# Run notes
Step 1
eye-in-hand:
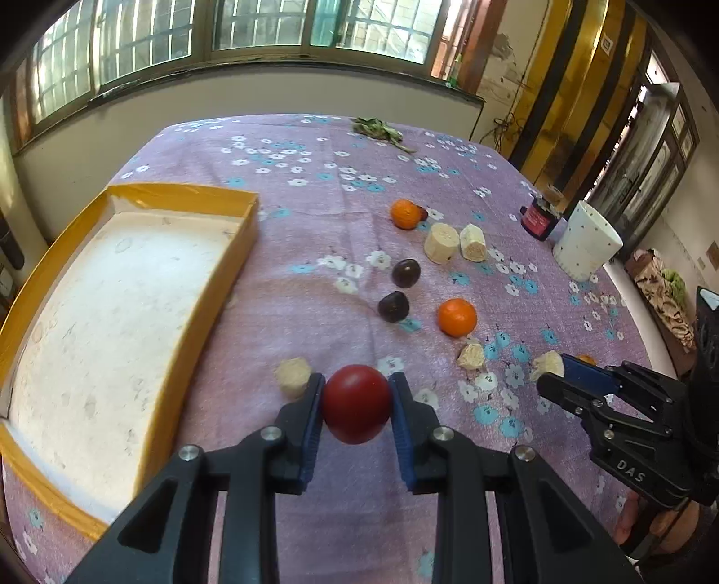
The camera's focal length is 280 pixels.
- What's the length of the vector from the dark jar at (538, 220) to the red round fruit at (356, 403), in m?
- 0.436 m
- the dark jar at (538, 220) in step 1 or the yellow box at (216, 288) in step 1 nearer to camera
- the yellow box
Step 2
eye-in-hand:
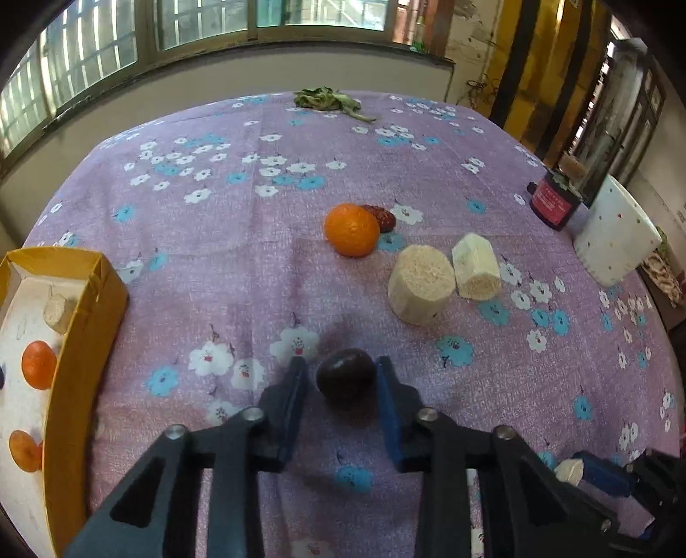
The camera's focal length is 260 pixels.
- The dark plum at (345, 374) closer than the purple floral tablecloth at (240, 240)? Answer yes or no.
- yes
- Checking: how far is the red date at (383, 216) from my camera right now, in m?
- 0.178 m
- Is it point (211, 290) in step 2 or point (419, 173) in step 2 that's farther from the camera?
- point (419, 173) in step 2
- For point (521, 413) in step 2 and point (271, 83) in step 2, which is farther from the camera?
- point (271, 83) in step 2
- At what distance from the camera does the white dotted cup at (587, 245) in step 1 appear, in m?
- 0.293 m
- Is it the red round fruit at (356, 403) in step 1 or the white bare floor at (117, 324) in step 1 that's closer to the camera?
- the red round fruit
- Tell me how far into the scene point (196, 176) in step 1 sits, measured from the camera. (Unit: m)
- 0.320 m
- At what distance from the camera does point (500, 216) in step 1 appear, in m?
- 0.392 m
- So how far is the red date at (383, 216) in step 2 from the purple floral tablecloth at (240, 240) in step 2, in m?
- 0.102 m
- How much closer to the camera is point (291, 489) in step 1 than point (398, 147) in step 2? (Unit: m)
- 0.215 m
